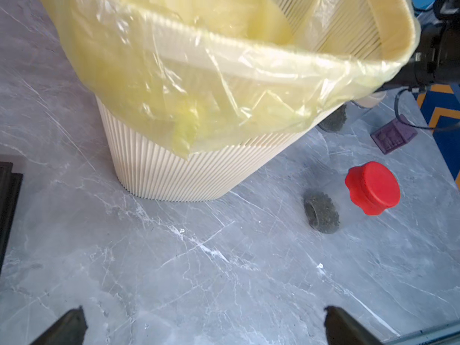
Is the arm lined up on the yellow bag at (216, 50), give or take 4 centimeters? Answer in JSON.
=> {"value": false}
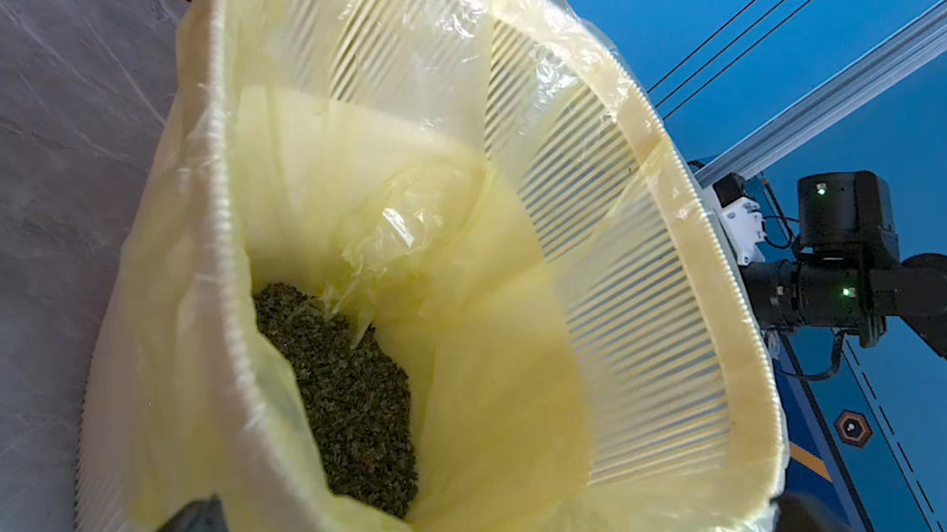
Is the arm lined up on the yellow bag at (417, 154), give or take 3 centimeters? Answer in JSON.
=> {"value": false}
